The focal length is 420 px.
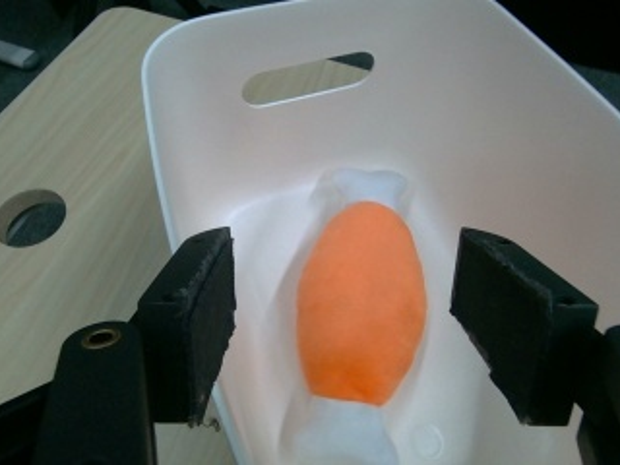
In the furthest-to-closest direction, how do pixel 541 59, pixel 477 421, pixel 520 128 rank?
pixel 477 421, pixel 520 128, pixel 541 59

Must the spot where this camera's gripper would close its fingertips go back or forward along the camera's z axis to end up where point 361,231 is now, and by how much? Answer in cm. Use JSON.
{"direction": "forward", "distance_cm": 14.3}

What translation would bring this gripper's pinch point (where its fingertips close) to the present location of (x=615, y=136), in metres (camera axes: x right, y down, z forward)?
(0.124, -0.049, 0.069)

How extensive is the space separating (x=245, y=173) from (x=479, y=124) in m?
0.154

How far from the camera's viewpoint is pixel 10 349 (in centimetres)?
25.5

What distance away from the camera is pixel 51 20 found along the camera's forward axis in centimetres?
138.4

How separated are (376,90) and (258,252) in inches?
5.26

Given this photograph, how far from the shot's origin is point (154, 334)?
0.067 metres

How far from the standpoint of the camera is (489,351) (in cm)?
8.8

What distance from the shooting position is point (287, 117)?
10.51 inches

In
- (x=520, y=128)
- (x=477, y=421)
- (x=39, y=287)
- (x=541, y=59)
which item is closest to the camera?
(x=541, y=59)

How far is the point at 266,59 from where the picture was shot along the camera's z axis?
22.6cm

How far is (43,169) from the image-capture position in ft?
1.054

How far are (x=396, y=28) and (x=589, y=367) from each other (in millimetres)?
218

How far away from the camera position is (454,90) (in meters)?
0.252

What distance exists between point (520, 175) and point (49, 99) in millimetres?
369

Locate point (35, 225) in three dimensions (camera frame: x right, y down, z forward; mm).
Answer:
(-207, -5, 315)

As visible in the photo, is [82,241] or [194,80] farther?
[82,241]

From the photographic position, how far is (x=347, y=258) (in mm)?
246

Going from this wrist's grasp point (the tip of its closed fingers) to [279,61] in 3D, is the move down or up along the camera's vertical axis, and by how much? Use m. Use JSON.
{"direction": "up", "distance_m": 0.102}

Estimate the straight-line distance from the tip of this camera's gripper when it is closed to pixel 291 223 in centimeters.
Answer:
19.5

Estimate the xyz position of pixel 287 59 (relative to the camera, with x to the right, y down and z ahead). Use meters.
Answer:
(-0.012, -0.095, 0.231)

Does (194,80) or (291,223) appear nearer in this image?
(194,80)

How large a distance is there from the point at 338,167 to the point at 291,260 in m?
0.079

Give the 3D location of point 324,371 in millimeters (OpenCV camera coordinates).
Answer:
(7, 72, 218)

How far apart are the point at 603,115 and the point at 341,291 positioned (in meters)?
0.148

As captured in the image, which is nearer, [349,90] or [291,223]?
[349,90]
